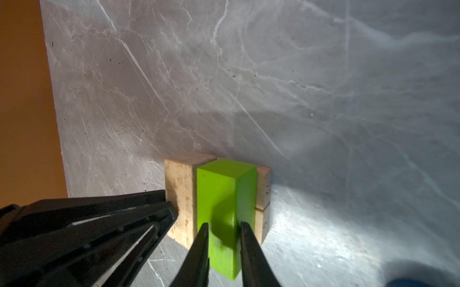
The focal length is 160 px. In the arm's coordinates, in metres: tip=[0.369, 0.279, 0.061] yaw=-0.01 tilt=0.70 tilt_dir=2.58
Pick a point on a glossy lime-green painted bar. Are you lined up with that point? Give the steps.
Glossy lime-green painted bar: pixel (221, 183)
Where the gripper would land if lowered vertically: (223, 231)
Gap right in the picture: about -0.001 m
Gap up in the picture: about 0.027 m
Picture right, in the arm's axes = (cos(yaw), sin(yaw)) = (cos(-0.01), sin(-0.01)) = (1.000, -0.010)
Picture up, in the arm's axes = (-sin(yaw), cos(yaw)) = (0.010, 1.000)
Move = gap right * picture right + gap up * picture up = -0.001 * (1.000, -0.010) + 0.027 * (0.010, 1.000) = (-0.001, 0.027) m
Goal = tip + move = (0.369, 0.279) + (-0.001, 0.027) = (0.368, 0.306) m
Length of the move = sqrt((-0.001)^2 + 0.027^2) = 0.027 m
Lined up (within 0.02 m)? 0.027 >= 0.02, so no
